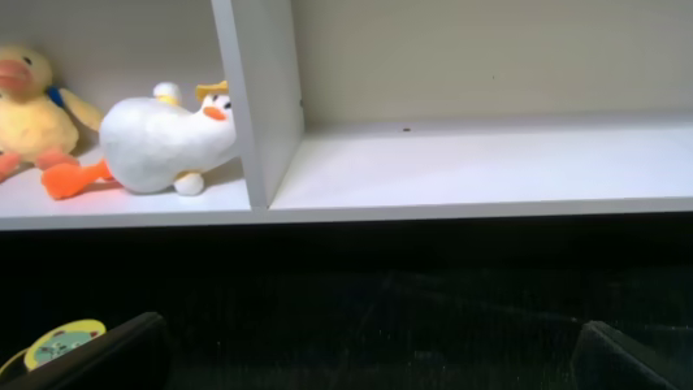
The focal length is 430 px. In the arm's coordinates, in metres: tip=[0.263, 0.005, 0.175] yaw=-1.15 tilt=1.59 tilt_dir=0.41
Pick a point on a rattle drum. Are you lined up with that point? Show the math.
Rattle drum: at (48, 345)
Spot straight below the gripper: below the image
Error right in the image: about -0.246 m
Error up in the image: about 0.142 m
Image right, in the arm's axes = (cos(yaw), sin(yaw)) = (cos(-1.15), sin(-1.15)) = (0.408, -0.913)
Image up, in the arm's axes = (-sin(yaw), cos(yaw)) = (0.913, 0.408)
Move = error right * image right + error up * image up = -0.246 * (0.408, -0.913) + 0.142 * (0.913, 0.408) = (0.029, 0.283) m
Target = tip + move = (0.263, 0.005) + (0.029, 0.283) = (0.292, 0.288) m
Distance to move = sqrt(0.029^2 + 0.283^2) = 0.284 m
Lined up (within 0.02 m)? 0.284 >= 0.02, so no
